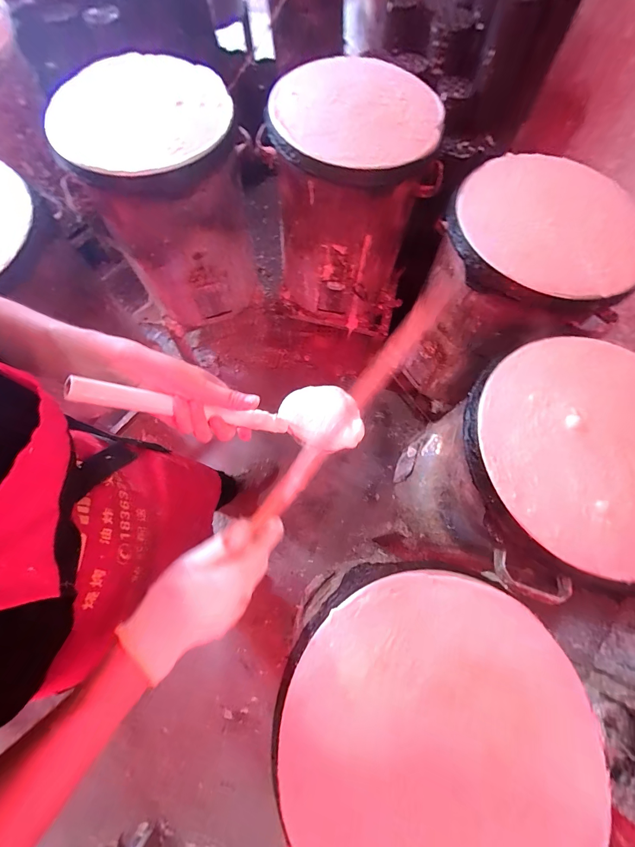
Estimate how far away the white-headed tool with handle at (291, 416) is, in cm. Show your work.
Edge pixels: (69, 376), (364, 431)
True size ≈ 33.8 cm
Size in pixels = √((364 − 69)² + (431 − 376)²) = 300 px
Focal length ≈ 340 px
Depth = focal length × true size / size in pixels = 340 × 33.8 / 300 = 38.3 cm
